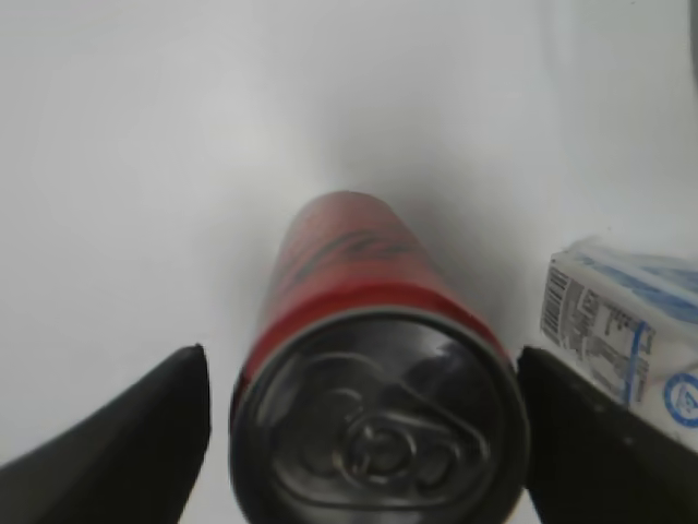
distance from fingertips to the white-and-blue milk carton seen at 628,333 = 0.104 metres
